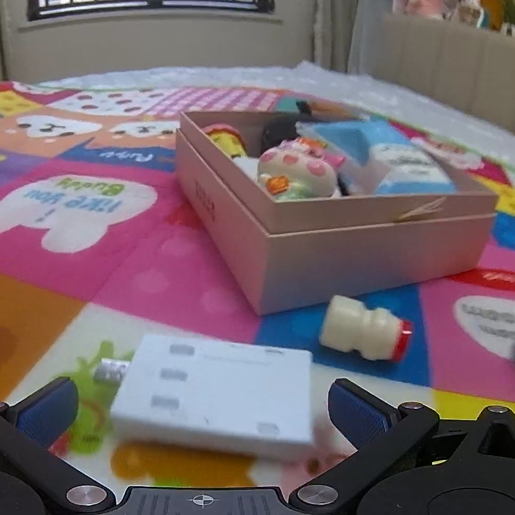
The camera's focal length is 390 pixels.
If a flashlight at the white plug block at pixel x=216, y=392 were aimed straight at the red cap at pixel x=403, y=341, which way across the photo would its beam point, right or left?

Right.

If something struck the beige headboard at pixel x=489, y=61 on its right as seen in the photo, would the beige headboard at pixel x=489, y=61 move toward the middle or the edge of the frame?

The middle.

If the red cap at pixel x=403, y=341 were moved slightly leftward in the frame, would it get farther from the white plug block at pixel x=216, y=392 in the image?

No.

